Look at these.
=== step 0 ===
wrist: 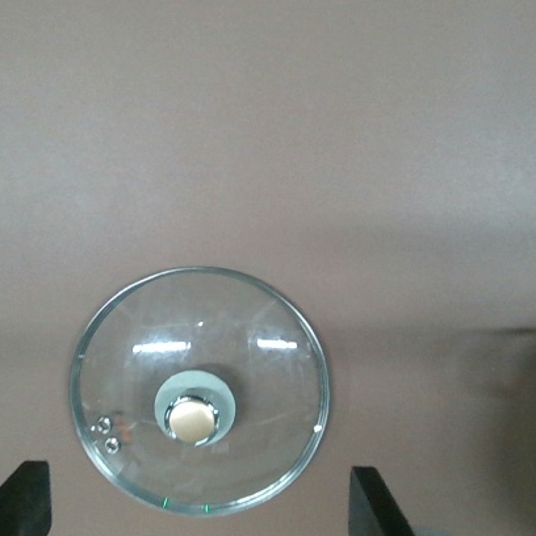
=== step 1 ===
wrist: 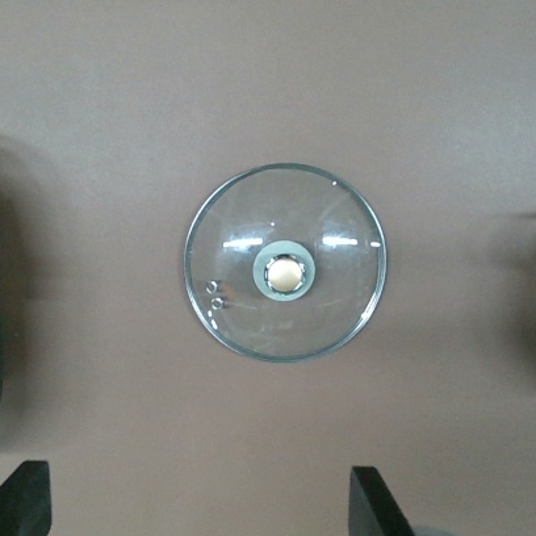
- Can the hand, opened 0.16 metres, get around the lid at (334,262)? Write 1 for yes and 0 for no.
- 0
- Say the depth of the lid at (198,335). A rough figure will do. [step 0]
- The camera is 0.47 metres from the lid at (198,335).
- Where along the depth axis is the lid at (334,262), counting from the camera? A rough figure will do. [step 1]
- Depth: 0.61 metres.
